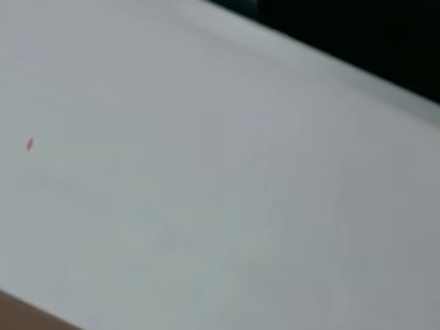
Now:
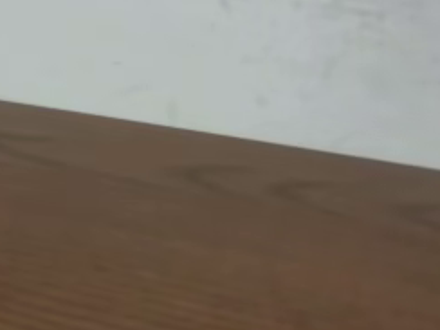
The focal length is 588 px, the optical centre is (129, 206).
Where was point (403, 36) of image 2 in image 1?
[307, 316]
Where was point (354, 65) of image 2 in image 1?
[262, 328]
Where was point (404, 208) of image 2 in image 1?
out of view
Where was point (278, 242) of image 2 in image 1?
out of view
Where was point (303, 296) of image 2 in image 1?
out of view
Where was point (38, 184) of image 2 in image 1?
out of view
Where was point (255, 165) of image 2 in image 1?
out of view
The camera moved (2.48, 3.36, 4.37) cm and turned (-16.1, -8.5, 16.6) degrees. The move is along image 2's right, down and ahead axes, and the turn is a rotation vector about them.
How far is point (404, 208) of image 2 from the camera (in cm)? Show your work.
Match in image 1: out of view, so can't triangulate
Depth ≈ 52.0 cm
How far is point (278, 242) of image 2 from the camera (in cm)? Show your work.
Match in image 1: out of view, so can't triangulate
Depth ≈ 45.2 cm
